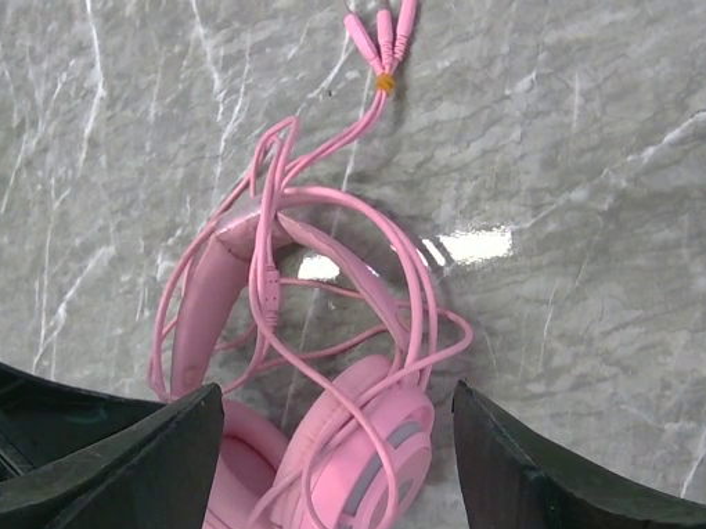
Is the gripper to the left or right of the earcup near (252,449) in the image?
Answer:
right
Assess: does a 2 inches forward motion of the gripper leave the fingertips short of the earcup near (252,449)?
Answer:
yes
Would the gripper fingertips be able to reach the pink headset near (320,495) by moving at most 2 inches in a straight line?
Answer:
no
